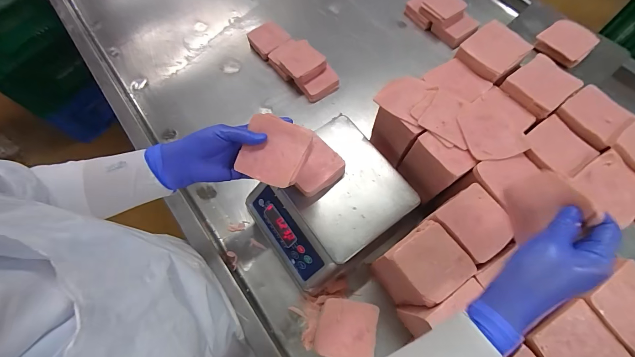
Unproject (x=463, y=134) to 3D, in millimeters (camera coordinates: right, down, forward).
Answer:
(232, -70, 466)

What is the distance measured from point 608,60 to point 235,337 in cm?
91.3

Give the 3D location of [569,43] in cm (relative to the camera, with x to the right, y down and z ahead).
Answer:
(50.6, -27.1, 58.5)

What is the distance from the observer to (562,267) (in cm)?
26.9

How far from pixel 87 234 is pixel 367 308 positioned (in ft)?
1.32

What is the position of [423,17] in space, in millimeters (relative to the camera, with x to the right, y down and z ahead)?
(292, -445, 807)

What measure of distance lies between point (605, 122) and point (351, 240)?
0.44m

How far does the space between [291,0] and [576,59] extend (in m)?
0.73

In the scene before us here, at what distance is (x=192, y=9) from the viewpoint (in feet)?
2.92

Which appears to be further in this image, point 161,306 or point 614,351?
point 614,351

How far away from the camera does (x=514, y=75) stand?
49.3cm

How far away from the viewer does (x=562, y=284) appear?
0.27m

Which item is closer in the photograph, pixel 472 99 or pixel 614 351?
pixel 614 351

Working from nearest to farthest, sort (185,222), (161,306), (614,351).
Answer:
1. (161,306)
2. (614,351)
3. (185,222)

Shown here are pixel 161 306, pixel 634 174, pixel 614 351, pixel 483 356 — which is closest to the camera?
pixel 483 356

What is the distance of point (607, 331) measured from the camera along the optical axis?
0.36m

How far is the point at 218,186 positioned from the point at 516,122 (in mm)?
581

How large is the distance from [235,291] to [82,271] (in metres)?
0.34

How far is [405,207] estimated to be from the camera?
0.50 metres

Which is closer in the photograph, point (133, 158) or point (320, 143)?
point (133, 158)

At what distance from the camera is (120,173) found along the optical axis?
381 mm

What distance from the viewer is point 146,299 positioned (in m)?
0.27

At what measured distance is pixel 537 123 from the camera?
0.47m
